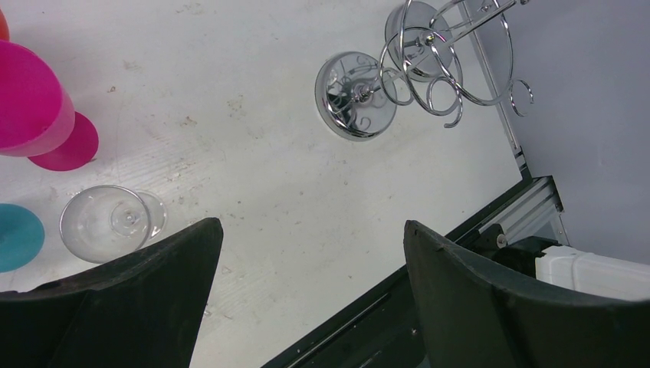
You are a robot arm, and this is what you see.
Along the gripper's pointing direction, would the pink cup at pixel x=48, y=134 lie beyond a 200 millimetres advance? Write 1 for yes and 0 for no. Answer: 0
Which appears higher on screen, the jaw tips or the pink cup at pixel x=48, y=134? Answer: In the picture, the pink cup at pixel x=48, y=134 appears higher than the jaw tips.
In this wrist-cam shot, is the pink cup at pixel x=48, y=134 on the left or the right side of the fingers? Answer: Pretty sure it's left.
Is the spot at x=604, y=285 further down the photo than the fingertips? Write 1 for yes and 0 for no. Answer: 1.
